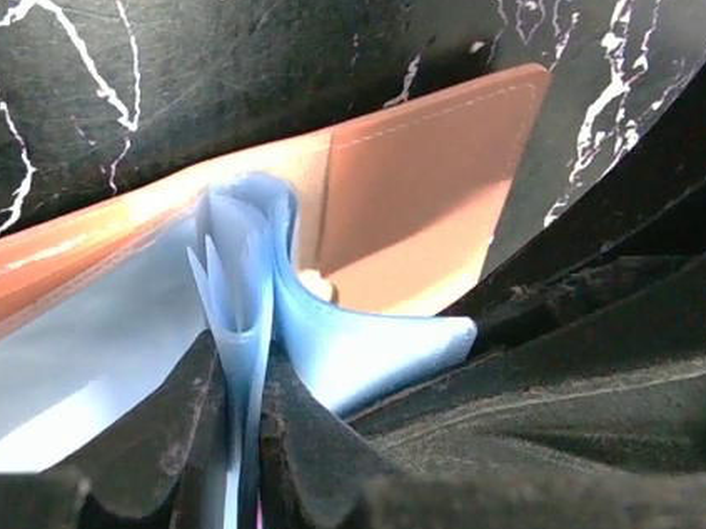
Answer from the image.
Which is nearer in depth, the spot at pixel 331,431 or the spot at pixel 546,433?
spot at pixel 331,431

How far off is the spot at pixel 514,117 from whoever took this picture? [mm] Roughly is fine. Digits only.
184

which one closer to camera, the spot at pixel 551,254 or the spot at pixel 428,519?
spot at pixel 428,519

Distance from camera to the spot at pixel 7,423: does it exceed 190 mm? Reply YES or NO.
NO

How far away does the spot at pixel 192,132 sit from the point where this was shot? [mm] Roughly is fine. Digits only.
127

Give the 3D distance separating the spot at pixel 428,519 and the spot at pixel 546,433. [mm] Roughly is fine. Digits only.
98

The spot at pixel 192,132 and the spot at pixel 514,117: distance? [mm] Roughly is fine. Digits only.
90

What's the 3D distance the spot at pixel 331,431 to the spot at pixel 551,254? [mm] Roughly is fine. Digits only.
54

